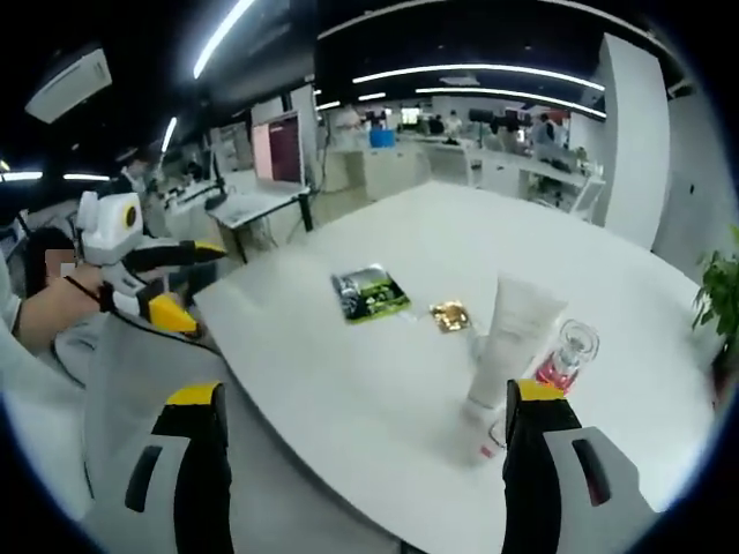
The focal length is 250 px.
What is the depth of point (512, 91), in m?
3.064
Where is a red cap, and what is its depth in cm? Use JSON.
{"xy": [565, 354], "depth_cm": 13.5}
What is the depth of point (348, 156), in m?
3.389
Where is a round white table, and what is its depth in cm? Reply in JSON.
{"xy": [381, 380], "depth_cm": 31.0}
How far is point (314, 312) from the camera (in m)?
0.436
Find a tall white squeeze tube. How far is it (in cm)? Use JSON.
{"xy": [509, 343], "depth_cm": 17.5}
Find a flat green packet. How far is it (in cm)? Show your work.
Position in the image: (370, 292)
Edges: (340, 300), (397, 285)
Apparent size = sqrt((397 - 340)**2 + (300 - 285)**2) = 59 px
Real size ~ 11.3 cm
Depth = focal length * real size / apparent size = 250 * 11.3 / 59 = 47.9 cm
